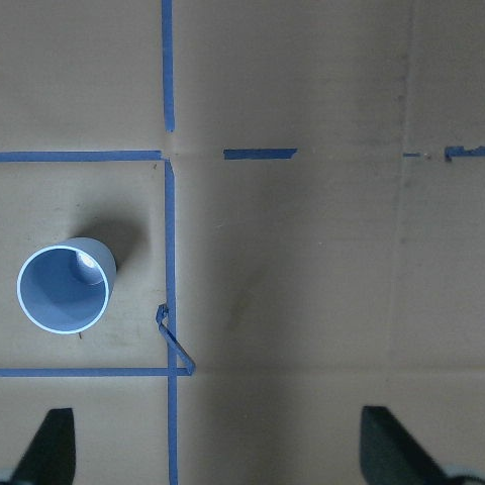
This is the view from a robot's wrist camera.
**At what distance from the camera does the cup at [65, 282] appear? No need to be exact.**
Somewhere near 48 cm.

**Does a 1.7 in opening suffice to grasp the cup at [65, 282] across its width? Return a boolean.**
false

